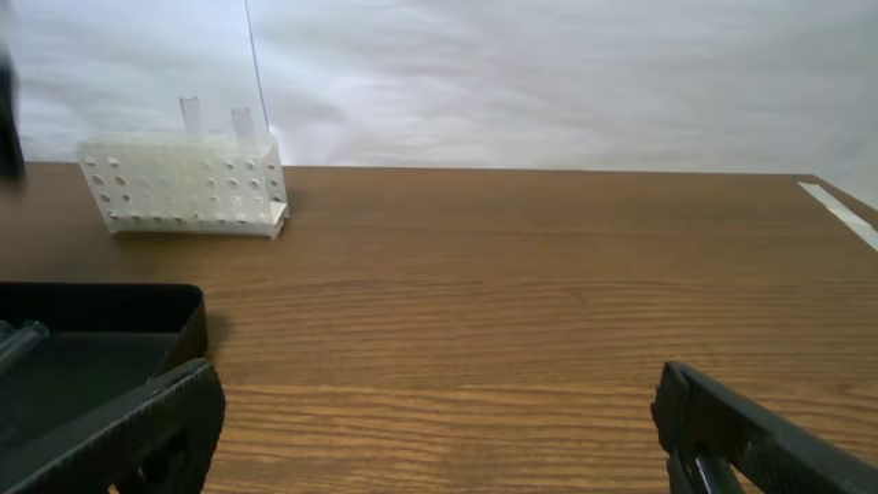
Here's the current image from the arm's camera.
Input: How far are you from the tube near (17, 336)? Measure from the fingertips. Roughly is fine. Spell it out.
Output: three hundred seventy-eight millimetres
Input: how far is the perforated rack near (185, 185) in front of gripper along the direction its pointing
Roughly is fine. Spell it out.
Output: three hundred sixteen millimetres
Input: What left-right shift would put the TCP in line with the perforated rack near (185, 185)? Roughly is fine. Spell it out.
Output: left two hundred seventy millimetres
